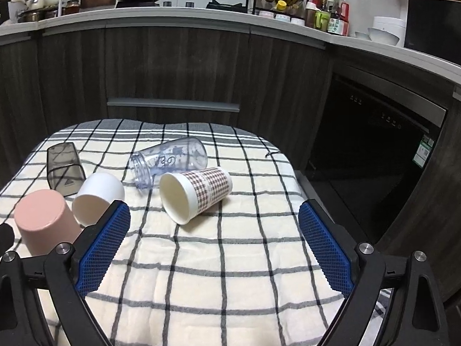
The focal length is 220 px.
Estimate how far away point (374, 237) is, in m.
0.558
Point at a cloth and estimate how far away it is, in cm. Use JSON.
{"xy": [233, 283], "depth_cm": 21.6}
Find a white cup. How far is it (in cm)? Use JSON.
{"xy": [190, 192], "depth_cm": 26.7}
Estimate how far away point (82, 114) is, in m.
0.897
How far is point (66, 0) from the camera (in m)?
1.030
